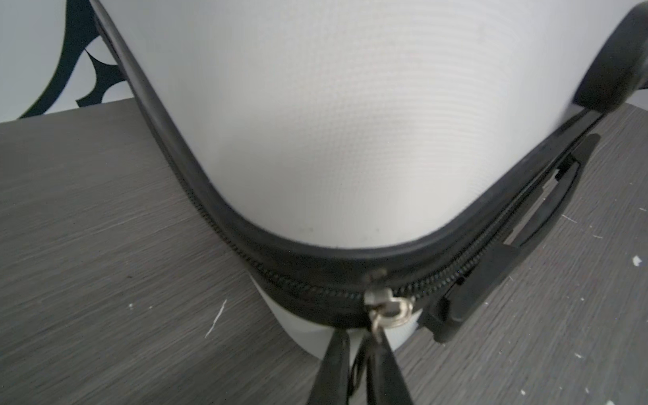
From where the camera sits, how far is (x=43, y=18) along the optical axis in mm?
342

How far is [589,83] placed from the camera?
0.080m

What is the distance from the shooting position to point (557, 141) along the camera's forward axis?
3.80 inches

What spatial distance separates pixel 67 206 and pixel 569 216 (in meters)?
0.458

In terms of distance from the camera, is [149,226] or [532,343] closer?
[532,343]

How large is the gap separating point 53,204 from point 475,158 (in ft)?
1.075

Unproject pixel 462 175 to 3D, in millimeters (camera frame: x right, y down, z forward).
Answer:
(35, -6, 63)

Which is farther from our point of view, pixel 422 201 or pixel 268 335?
pixel 268 335

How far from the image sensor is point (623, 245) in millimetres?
215

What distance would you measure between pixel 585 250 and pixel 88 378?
1.190 feet

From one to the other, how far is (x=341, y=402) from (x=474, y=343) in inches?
5.76

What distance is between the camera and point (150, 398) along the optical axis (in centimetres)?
15.6

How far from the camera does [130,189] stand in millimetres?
267

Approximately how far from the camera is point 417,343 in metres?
0.168

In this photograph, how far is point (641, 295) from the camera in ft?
0.601

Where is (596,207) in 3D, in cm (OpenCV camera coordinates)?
(28.5, 0.5, 24.7)

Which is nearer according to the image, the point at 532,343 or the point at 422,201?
the point at 422,201

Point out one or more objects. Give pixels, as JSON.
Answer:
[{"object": "slider", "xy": [386, 306]}]
